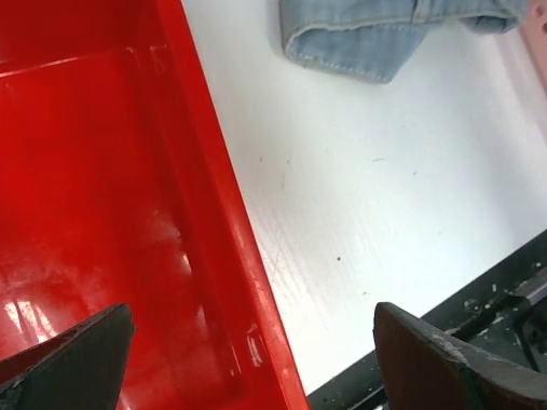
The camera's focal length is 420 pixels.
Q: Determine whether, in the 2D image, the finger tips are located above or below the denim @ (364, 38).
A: Below.
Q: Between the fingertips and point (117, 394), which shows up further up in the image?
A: The fingertips.
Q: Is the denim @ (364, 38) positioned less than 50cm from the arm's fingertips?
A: Yes.
